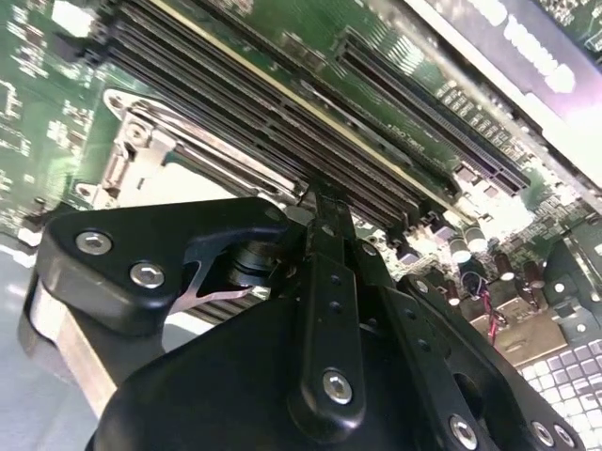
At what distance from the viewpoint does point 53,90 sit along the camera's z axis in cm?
14.6

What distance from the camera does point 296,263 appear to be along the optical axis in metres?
0.111

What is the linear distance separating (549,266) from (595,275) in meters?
0.026

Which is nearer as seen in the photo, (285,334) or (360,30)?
(285,334)

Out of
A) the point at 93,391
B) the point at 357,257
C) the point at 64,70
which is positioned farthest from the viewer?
the point at 64,70

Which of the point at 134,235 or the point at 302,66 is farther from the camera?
the point at 302,66

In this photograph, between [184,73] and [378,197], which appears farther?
[378,197]

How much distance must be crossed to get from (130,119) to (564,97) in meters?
0.141

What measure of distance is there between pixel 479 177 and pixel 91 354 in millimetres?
146

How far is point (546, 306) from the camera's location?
0.175 meters

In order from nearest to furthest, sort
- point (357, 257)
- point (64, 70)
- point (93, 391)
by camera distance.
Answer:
point (93, 391) → point (357, 257) → point (64, 70)

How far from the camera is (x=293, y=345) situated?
7.3 centimetres

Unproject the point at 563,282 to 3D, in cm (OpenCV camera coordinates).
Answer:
(12.1, 2.7, 16.9)

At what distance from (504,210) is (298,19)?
0.381 ft

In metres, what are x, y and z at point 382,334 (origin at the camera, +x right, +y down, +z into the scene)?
(0.020, 0.027, 0.089)

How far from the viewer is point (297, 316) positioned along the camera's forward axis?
81 millimetres

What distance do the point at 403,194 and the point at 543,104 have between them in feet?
0.322

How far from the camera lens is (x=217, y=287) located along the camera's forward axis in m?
0.104

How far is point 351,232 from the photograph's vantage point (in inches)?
5.20

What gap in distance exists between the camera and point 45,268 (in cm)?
6.8

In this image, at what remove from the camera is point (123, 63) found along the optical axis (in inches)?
5.19

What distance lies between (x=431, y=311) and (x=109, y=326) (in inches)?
3.22

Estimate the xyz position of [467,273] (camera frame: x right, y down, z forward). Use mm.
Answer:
(81, 24, 178)
